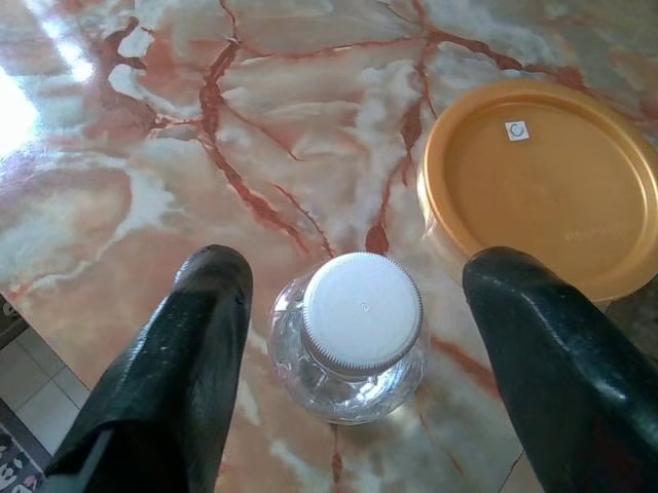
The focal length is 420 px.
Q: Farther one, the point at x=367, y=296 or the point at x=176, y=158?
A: The point at x=176, y=158.
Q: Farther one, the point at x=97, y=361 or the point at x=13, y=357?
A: The point at x=13, y=357.
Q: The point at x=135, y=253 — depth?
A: About 248 millimeters.
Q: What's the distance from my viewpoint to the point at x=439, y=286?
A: About 251 millimeters.
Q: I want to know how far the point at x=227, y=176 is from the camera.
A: About 272 millimeters.
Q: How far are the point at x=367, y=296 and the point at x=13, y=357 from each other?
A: About 1116 millimeters.
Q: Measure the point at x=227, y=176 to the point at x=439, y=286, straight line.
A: About 151 millimeters.
